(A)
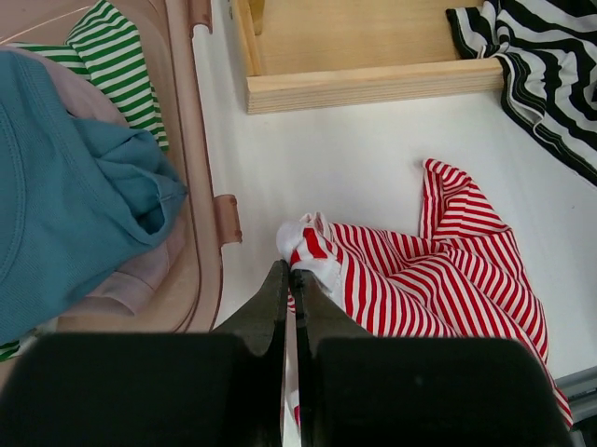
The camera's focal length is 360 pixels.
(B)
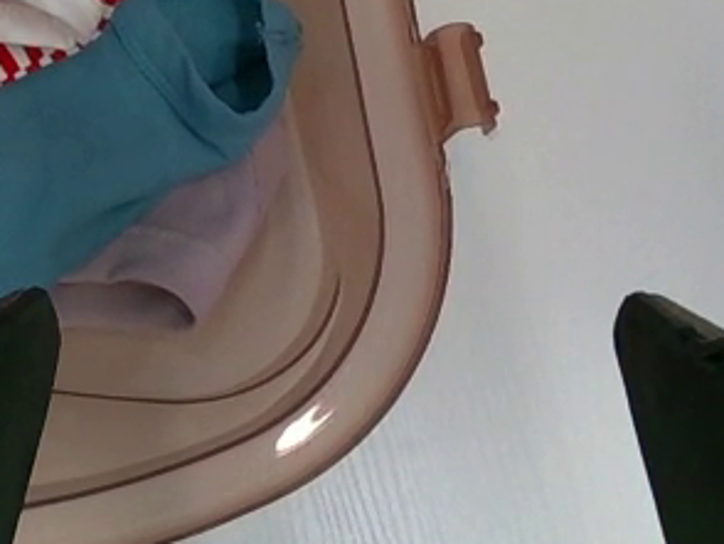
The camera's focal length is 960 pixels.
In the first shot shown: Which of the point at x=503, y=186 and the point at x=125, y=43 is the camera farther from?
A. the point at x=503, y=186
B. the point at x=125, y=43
A
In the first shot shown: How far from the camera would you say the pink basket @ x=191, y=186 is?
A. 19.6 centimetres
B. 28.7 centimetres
B
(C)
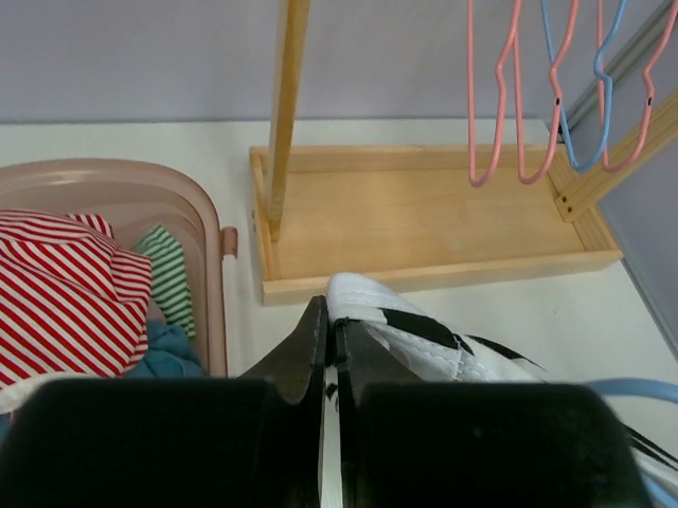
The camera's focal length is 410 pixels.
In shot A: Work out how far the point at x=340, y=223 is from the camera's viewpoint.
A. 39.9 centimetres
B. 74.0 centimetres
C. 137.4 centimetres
A
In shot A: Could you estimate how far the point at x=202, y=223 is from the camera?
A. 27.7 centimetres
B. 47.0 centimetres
A
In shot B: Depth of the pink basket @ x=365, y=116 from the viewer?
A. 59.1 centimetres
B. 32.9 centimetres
B
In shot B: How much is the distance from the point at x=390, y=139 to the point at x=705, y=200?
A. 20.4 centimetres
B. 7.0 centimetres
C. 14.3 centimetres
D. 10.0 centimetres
A
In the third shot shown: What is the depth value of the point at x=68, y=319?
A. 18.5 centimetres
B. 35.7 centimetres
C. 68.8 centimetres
B
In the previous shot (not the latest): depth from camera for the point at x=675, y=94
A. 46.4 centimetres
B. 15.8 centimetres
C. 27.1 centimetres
A
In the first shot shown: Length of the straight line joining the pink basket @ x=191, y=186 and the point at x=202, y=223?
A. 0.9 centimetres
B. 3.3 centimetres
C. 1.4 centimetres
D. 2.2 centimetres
B
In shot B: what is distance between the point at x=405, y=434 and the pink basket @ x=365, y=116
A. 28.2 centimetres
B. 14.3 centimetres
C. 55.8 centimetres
B
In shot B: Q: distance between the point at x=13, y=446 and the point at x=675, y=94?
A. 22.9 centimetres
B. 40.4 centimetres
B
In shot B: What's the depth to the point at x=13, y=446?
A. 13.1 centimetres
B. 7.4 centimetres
A
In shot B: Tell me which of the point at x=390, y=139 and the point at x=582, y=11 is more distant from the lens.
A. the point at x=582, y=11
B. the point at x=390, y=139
A
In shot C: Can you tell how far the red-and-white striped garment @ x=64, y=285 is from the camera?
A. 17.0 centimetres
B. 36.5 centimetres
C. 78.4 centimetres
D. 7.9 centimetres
B
